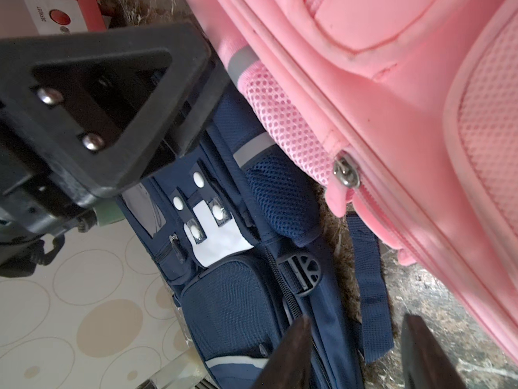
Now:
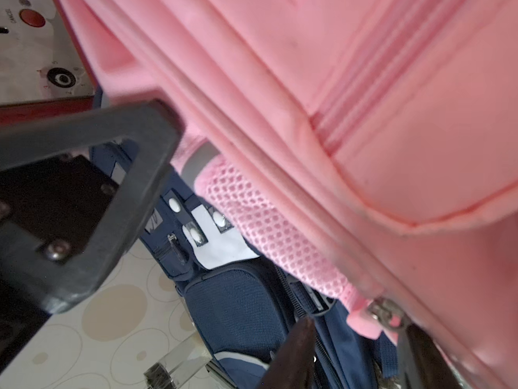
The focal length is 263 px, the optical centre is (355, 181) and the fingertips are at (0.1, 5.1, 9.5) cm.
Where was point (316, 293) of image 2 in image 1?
[301, 271]
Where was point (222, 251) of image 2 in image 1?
[219, 245]
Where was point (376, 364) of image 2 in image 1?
[361, 355]
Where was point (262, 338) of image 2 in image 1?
[253, 334]
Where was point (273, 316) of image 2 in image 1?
[264, 307]
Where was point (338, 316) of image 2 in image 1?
[321, 294]
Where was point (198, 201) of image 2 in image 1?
[199, 197]
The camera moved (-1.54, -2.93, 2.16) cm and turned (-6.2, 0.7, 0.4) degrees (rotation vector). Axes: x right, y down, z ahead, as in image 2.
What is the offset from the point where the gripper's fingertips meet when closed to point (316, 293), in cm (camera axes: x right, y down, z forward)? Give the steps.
Match in image 1: (301, 271)
Lens distortion: small
Corrected for the turn = (301, 271) rotated by (6.2, -0.7, -0.4) degrees = (300, 241)
Shift in y = 241 - 293 = -52 px
Pixels from centre = 241 - 181 = 60 px
Depth = (focal length * move down - pixels from centre * move ahead) / shift = (263 * (-2.93) - 60 * 2.16) / (-52) = (-770.59 - 129.6) / (-52) = -900.19 / (-52) = 17.3 cm
Right of the camera ~ -2.6 cm
Down from the camera ~ 6.9 cm
From the fingertips = (right, down, depth) - fingertips = (-2.6, 6.9, 17.3) - (0.1, 5.1, 9.5) = (-2.7, 1.8, 7.8) cm
Between the fingers? no
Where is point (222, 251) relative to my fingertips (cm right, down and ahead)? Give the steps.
Match in image 1: (219, 245)
Lens distortion: small
Corrected for the turn = (219, 245) rotated by (6.2, -0.7, -0.4) degrees = (218, 217)
Shift in y = 217 - 251 = -34 px
Pixels from centre = 217 - 181 = 36 px
Depth = (focal length * move down - pixels from centre * move ahead) / shift = (263 * (-2.93) - 36 * 2.16) / (-34) = (-770.59 - 77.76) / (-34) = -848.35 / (-34) = 25.0 cm
Right of the camera ~ -12.7 cm
Down from the camera ~ 6.2 cm
From the fingertips = (right, down, depth) - fingertips = (-12.7, 6.2, 25.0) - (0.1, 5.1, 9.5) = (-12.8, 1.1, 15.5) cm
Between the fingers? no
